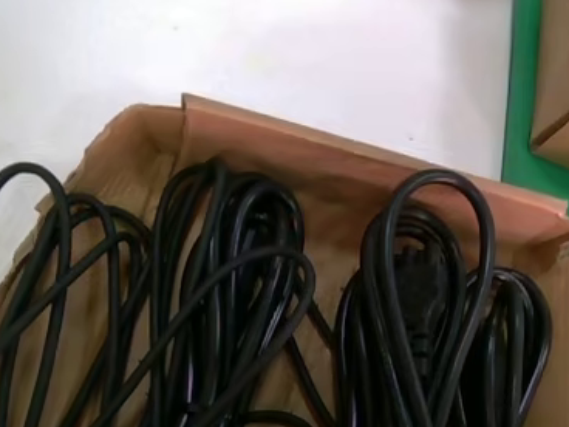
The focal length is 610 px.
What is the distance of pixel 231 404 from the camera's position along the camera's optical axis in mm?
215

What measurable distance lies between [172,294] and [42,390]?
0.199 feet

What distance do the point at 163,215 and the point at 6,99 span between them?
0.09 m

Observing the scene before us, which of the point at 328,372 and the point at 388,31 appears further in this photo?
the point at 388,31

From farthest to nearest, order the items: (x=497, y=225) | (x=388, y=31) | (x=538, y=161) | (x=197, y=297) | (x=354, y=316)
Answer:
1. (x=388, y=31)
2. (x=538, y=161)
3. (x=497, y=225)
4. (x=354, y=316)
5. (x=197, y=297)

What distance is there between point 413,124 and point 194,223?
0.14 meters

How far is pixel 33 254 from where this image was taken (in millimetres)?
229

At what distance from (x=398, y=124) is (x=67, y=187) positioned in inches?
6.96

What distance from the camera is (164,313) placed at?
250 mm

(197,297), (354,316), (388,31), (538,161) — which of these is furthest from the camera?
(388,31)

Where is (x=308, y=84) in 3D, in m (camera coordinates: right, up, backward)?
(0.014, 0.069, -0.335)

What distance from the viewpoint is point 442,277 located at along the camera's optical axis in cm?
25.2

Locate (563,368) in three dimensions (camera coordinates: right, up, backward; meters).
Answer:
(0.128, -0.071, -0.261)

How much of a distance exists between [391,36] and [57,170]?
0.663ft

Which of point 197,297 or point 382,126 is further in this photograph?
point 382,126

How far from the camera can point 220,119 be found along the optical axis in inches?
9.65

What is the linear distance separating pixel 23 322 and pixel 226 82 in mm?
161

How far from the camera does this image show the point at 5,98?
291 mm

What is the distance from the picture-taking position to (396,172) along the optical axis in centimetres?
25.9

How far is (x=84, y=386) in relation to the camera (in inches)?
9.32

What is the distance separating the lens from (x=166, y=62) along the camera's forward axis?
0.32 m

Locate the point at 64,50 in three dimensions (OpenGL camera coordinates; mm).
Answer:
(-104, 77, -309)
